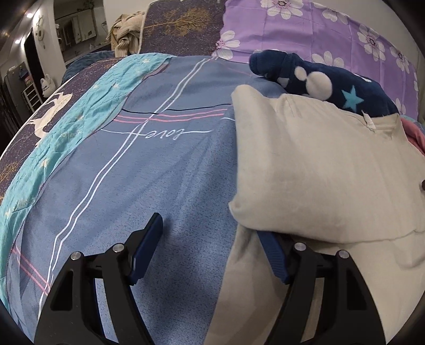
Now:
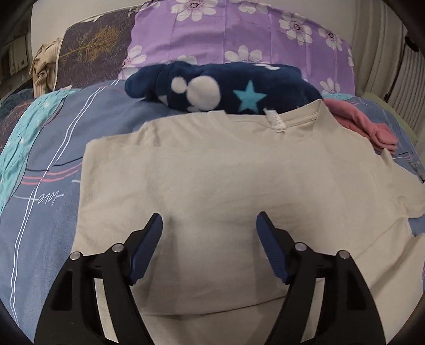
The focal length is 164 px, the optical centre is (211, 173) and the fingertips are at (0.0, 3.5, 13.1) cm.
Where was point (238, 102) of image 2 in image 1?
[344, 100]
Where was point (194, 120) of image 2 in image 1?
[317, 104]
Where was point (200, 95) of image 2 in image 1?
[317, 87]
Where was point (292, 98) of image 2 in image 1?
[380, 107]
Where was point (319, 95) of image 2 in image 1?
[397, 110]
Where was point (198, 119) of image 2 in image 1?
[320, 104]
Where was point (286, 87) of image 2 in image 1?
[376, 97]
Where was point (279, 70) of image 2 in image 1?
[371, 83]
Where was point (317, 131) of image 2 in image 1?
[394, 138]
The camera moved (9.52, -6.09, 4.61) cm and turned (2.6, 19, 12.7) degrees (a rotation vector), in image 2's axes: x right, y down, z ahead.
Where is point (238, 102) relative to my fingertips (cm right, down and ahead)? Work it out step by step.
Same point in image 1: (344, 100)
Lens distortion: too large to triangulate
Depth by eye ~ 24.6 cm
Right of the camera ~ 4.4 cm
Down from the camera ~ -11.5 cm
Offset = (right, down, depth) - fingertips = (4.4, -11.5, 24.6) - (0.0, 3.5, 13.1) = (4.4, -15.0, 11.5) cm
Is that point where the fingertips would close? no
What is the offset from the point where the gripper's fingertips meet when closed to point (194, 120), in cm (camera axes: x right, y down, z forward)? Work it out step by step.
Same point in image 1: (317, 104)
Lens distortion: too large to triangulate
Depth by eye ~ 22.1 cm
Right of the camera ~ -2.3 cm
Down from the camera ~ -7.4 cm
Offset = (right, down, depth) - fingertips = (-2.3, -7.4, 22.1) - (0.0, 3.5, 13.1) = (-2.3, -10.9, 9.0) cm
Is that point where the fingertips would close? no
